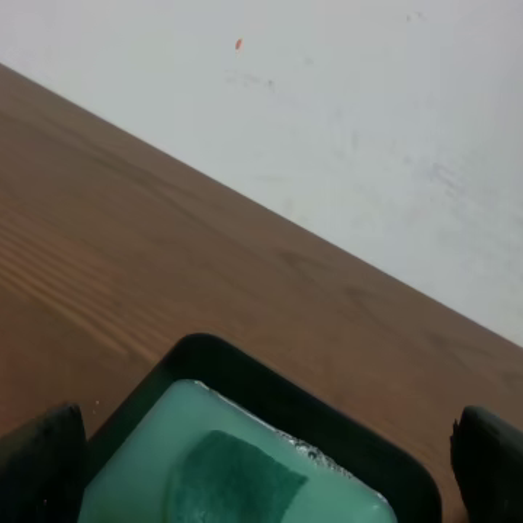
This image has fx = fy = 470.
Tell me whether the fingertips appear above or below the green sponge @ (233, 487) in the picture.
The fingertips appear above the green sponge @ (233, 487) in the picture.
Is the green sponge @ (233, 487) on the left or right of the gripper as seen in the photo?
Left, that's it.
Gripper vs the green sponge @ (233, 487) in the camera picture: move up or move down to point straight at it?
Down in the wrist-cam view.
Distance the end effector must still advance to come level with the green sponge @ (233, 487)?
Estimated 3.7 in.
